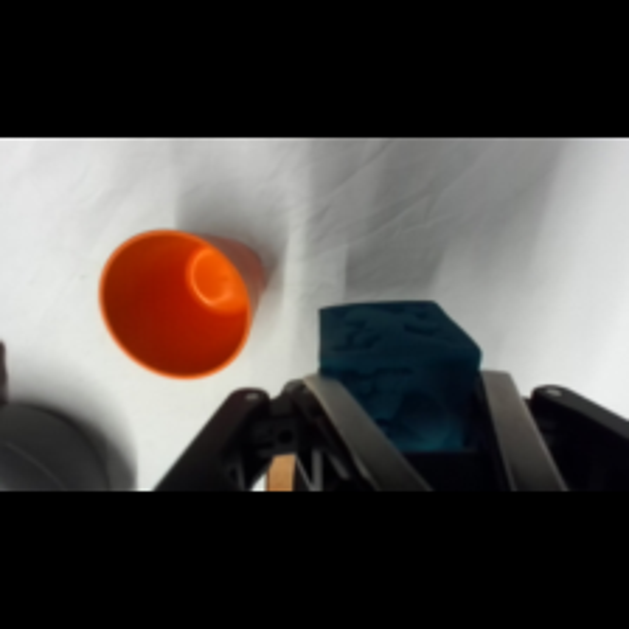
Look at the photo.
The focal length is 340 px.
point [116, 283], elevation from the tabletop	7.1 cm
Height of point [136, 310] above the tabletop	5.9 cm
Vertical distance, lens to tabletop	24.0 cm
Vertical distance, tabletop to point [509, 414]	15.6 cm
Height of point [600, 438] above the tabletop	15.4 cm
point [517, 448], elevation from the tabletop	16.9 cm
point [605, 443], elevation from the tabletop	15.5 cm
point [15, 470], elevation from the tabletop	7.1 cm
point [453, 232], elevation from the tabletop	0.0 cm
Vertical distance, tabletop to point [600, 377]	0.0 cm
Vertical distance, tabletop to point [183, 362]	6.9 cm
